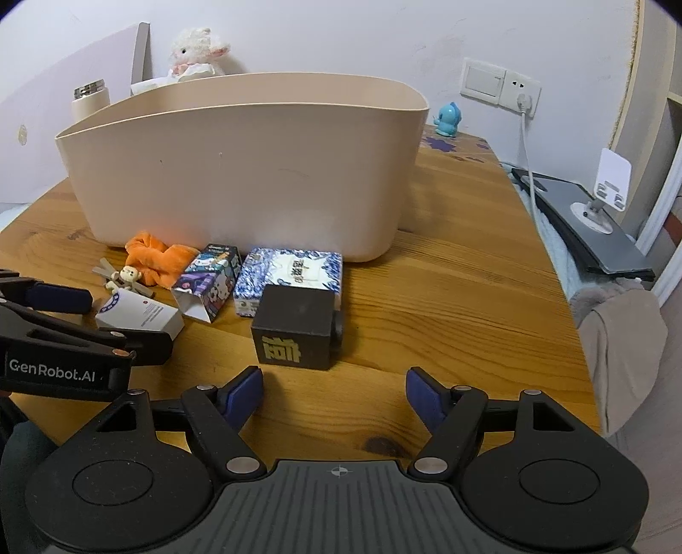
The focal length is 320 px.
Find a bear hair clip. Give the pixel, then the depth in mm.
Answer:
(126, 279), 189 mm

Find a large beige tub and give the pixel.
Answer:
(239,170)

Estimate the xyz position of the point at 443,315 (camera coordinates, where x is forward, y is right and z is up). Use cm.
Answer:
(20.5, 6.9, -1.2)

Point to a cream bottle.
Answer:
[90,100]

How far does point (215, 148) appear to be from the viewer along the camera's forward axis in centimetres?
15.8

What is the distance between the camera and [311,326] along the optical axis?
153 millimetres

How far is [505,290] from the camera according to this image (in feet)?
0.752

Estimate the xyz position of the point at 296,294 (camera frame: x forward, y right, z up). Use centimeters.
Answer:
(16.8, -2.4, 0.2)

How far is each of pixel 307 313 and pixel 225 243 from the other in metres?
0.095

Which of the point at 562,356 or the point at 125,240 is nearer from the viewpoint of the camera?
the point at 562,356

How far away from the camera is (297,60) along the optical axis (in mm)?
549

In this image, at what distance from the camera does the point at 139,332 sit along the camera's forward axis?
0.139 meters

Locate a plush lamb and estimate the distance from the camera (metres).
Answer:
(198, 51), 0.468 metres

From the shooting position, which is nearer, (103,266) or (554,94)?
(103,266)

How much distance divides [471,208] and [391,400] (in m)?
0.253

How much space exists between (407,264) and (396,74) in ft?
1.748

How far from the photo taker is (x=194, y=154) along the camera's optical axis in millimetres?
159

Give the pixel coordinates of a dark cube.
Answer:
(295, 328)

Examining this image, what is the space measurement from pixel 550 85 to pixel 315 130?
657 mm

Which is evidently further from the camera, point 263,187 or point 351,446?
point 263,187

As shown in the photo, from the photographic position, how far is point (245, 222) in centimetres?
19.8

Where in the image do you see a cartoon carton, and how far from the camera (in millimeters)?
(209, 283), 181 millimeters

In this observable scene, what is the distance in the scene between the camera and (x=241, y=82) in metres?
0.288
